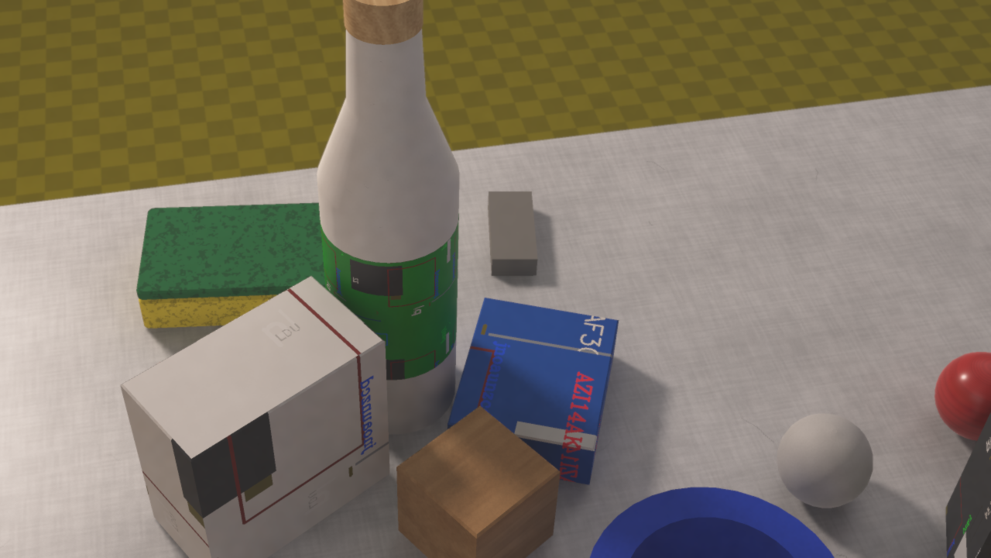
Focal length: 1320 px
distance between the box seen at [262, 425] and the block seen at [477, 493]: 9.4 centimetres
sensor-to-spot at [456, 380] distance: 65.8 centimetres
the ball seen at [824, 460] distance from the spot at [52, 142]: 172.8 centimetres
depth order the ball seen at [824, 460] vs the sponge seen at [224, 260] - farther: the sponge
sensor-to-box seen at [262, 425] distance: 52.3 centimetres
